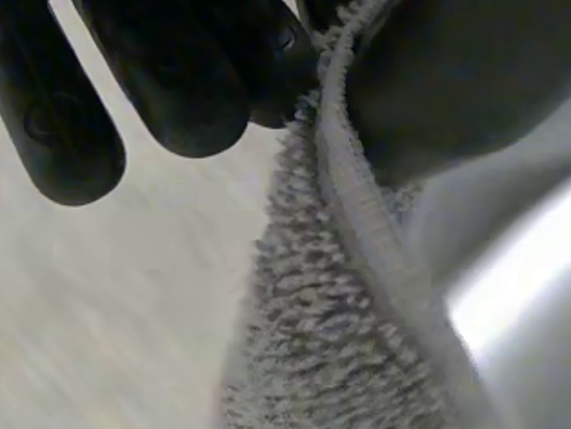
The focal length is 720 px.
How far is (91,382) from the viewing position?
0.587m

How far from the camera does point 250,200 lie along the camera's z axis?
24.16 inches

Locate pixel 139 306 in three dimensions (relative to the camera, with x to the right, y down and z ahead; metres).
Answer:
(-0.121, 0.076, 0.593)

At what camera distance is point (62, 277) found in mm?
576

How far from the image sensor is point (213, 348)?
24.12 inches

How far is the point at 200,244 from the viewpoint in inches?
23.79

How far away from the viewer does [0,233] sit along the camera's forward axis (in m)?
0.562

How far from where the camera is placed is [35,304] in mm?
571

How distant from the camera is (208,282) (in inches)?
23.92

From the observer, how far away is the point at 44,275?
0.572m

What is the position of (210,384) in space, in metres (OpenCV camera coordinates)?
(-0.064, 0.144, 0.613)

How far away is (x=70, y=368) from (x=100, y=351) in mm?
27

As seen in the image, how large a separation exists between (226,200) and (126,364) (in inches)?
6.24

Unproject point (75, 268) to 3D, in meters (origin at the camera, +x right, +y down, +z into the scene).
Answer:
(-0.170, 0.043, 0.578)
